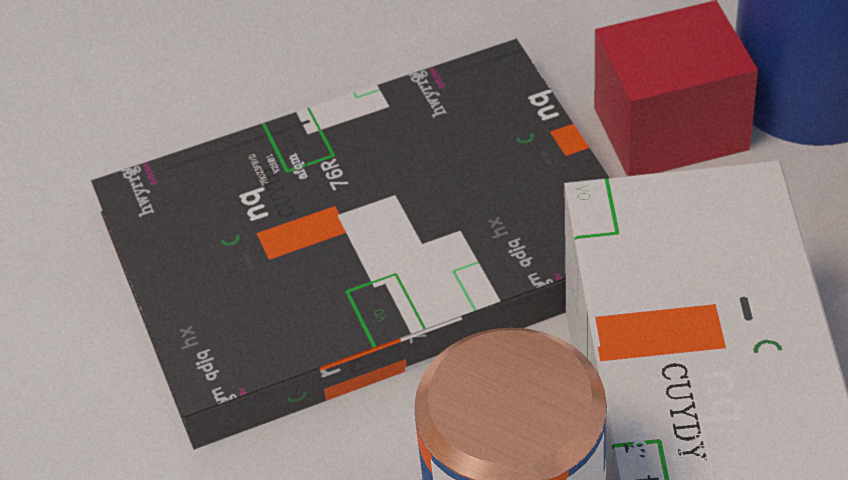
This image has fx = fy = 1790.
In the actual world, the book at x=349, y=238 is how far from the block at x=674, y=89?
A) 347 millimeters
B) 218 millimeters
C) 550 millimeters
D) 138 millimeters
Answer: D
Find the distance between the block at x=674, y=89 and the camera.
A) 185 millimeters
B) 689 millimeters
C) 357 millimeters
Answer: B
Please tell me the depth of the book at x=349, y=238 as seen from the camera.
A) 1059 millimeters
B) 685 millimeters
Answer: B
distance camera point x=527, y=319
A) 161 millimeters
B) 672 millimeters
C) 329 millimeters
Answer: B
